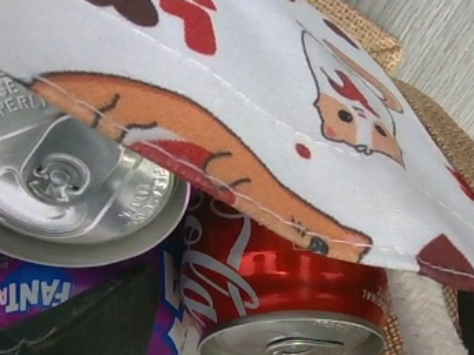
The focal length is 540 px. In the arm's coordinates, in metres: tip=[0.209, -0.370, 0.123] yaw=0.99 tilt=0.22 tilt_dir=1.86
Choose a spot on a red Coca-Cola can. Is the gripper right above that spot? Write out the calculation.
Red Coca-Cola can: at (278, 308)
Going straight down, the gripper lands at: (274, 84)
Gap right in the image ~ -0.009 m
Gap up in the image ~ 0.008 m (as if seen from straight overhead; perspective puts the point's pixel below the landing spot)
Image right, in the arm's axes = (cos(yaw), sin(yaw)) = (cos(0.99), sin(0.99)) = (0.549, 0.836)
Image up, in the arm's axes = (-sin(yaw), cos(yaw)) = (-0.836, 0.549)
Move = gap right * image right + gap up * image up = -0.009 * (0.549, 0.836) + 0.008 * (-0.836, 0.549) = (-0.012, -0.003) m
Target = tip + move = (0.209, -0.370) + (-0.012, -0.003) = (0.197, -0.373) m
Distance to move = sqrt((-0.012)**2 + (-0.003)**2) = 0.012 m
Lined up (within 0.02 m)? 0.012 < 0.02, so yes
